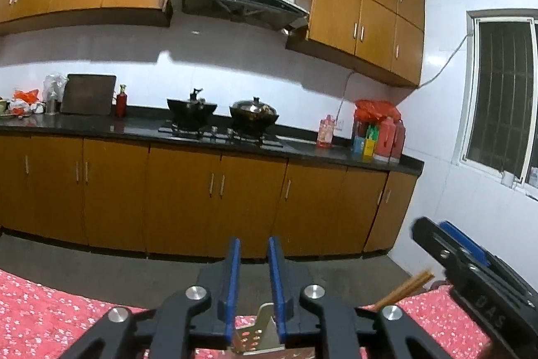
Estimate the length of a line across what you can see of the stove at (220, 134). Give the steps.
Physical size ~ 78.8 cm
Opposite edges: (158, 128), (282, 141)
Apparent size = sqrt((282 - 158)**2 + (141 - 128)**2) = 125 px
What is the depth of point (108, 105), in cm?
152.6
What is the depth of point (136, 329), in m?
0.064
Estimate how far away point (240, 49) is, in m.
1.691
